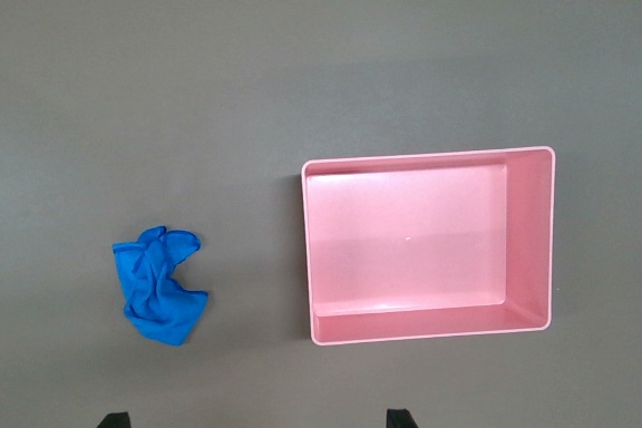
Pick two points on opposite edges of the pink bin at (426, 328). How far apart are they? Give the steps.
True span: about 32.6 cm
Opposite edges: (306, 253), (552, 239)
Apparent span = sqrt((552 - 306)^2 + (253 - 239)^2) = 246 px
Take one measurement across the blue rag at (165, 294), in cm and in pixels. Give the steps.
True span: about 17.9 cm
Opposite edges: (153, 228), (175, 345)
Apparent span = sqrt((175 - 153)^2 + (345 - 228)^2) = 119 px
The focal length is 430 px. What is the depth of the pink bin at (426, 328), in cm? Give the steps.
Distance from the camera = focal length * true span / apparent span = 430 * 32.6 / 246 = 57.0 cm
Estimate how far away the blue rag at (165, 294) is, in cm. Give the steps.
Distance from the camera = focal length * true span / apparent span = 430 * 17.9 / 119 = 64.7 cm
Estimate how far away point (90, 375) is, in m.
0.678
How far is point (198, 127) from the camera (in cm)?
61.7
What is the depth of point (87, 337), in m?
0.669
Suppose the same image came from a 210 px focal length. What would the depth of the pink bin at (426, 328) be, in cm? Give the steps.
Distance from the camera = focal length * true span / apparent span = 210 * 32.6 / 246 = 27.8 cm
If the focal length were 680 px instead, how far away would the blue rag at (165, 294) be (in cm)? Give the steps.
Distance from the camera = focal length * true span / apparent span = 680 * 17.9 / 119 = 102.3 cm
